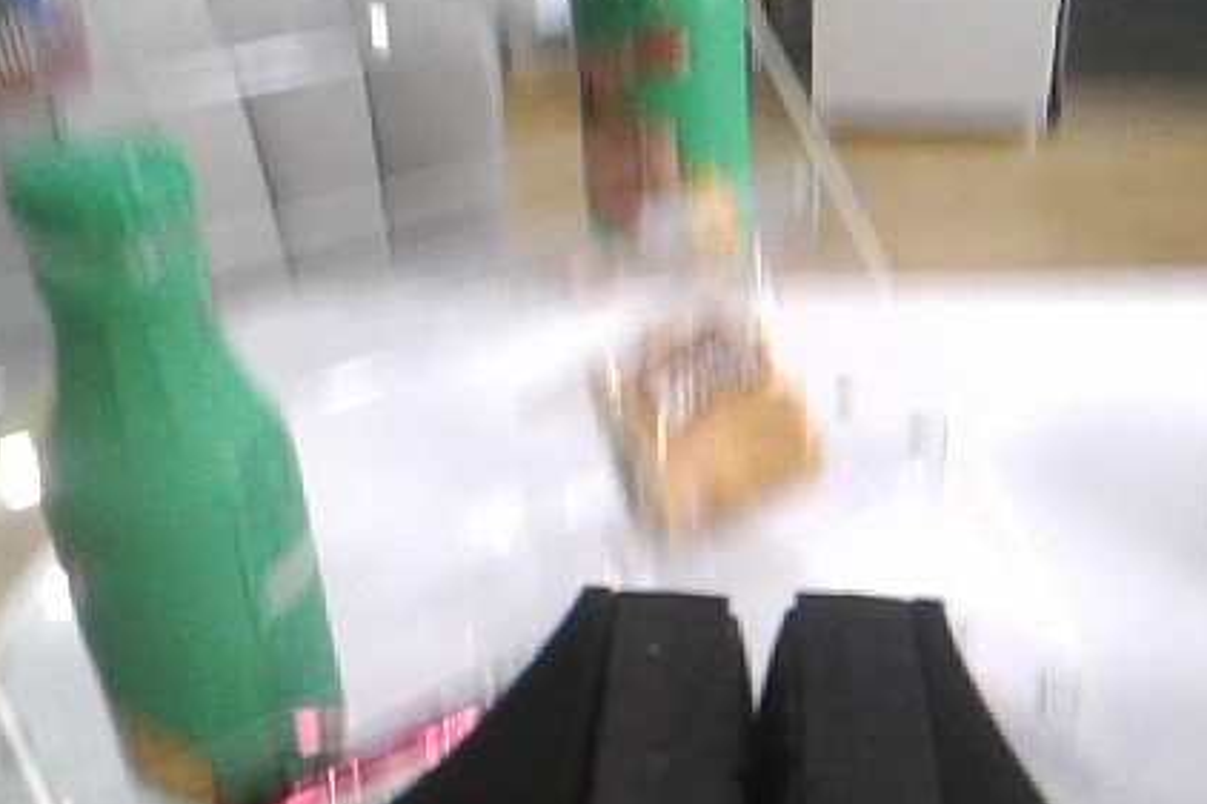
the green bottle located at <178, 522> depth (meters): 0.365
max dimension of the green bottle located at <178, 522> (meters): 0.188
